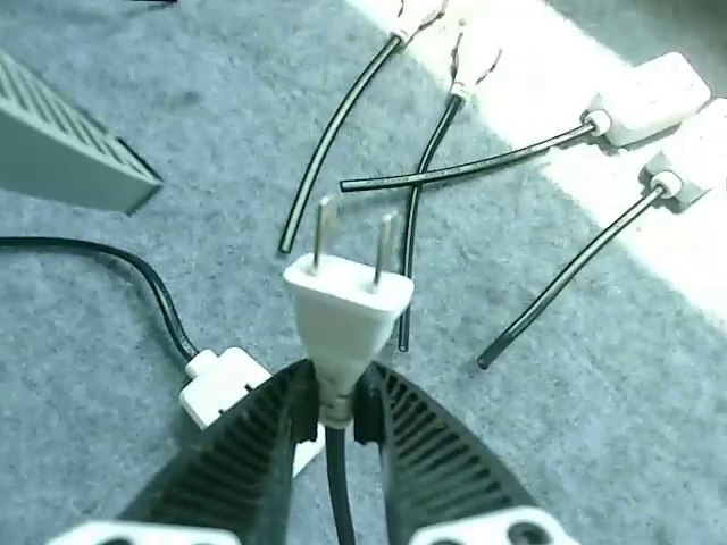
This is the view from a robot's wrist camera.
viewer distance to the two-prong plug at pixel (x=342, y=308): 10.5 centimeters
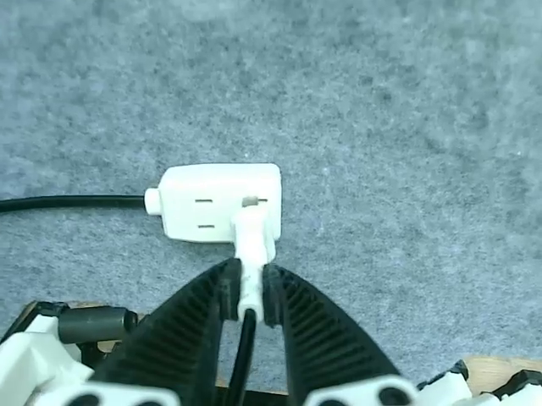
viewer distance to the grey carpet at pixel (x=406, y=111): 15.5 centimeters
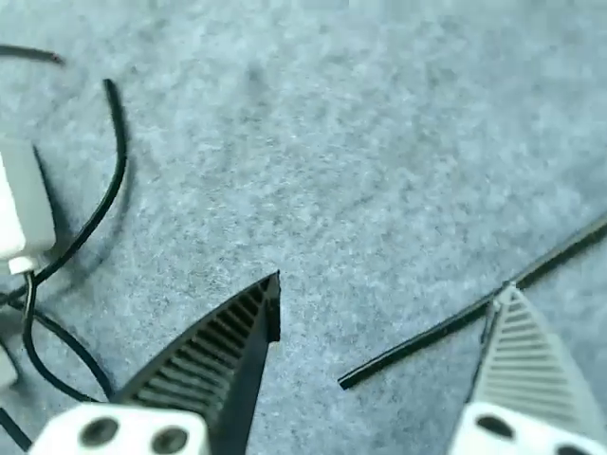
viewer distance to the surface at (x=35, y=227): 17.6 centimeters
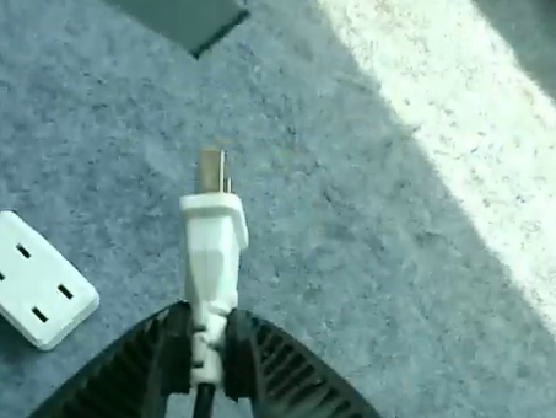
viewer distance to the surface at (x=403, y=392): 24.5 centimeters
